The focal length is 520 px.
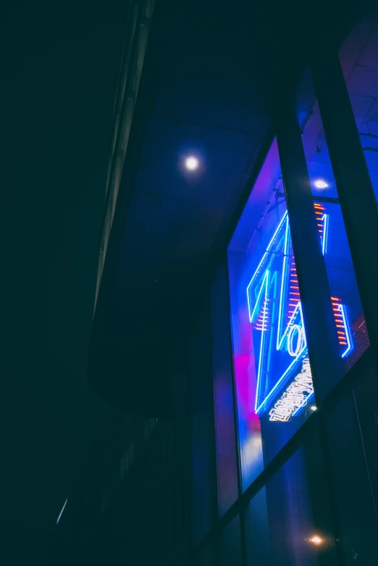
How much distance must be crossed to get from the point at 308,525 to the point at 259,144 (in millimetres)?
3908

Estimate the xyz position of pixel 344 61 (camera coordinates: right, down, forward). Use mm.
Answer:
(1389, -1981, 4648)

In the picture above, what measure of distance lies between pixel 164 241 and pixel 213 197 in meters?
0.99

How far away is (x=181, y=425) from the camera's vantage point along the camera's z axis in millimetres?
8531

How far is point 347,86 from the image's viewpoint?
4.90 metres

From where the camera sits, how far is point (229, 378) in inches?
253

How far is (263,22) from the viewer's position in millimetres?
4641

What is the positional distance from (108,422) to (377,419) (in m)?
18.6

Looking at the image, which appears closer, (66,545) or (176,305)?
(176,305)

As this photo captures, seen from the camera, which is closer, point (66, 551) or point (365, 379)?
point (365, 379)

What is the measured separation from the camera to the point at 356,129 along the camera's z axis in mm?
3846

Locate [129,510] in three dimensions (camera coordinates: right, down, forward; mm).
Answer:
(-1514, 5854, 13344)

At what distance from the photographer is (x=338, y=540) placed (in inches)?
125

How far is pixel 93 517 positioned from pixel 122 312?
1752 centimetres

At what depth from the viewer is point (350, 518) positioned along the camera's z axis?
127 inches

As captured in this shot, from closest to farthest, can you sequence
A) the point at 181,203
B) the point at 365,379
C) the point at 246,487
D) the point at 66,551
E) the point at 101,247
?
the point at 365,379 < the point at 246,487 < the point at 181,203 < the point at 101,247 < the point at 66,551

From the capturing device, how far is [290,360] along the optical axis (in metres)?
4.70

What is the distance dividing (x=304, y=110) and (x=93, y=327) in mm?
4591

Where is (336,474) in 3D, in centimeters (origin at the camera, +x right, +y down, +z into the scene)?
(95, 124, 335)

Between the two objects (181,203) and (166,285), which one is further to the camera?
(166,285)

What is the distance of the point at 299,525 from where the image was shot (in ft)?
15.7

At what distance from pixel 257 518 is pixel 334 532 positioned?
1.96m

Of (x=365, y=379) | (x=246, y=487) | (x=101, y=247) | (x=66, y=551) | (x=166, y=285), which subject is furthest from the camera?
(x=66, y=551)
